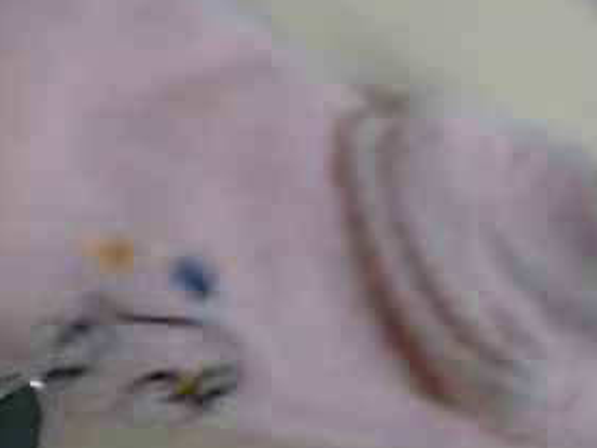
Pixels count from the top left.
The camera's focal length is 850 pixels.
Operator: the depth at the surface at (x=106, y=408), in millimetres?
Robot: Approx. 145 millimetres.
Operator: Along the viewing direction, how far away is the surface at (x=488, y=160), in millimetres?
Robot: Approx. 306 millimetres.
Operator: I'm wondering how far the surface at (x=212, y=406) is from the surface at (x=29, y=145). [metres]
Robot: Approx. 0.06 metres.
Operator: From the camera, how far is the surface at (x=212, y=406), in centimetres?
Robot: Approx. 17 centimetres.
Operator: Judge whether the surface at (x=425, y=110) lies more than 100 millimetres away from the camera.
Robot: Yes.
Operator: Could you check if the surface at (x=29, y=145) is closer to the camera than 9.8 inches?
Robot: Yes.
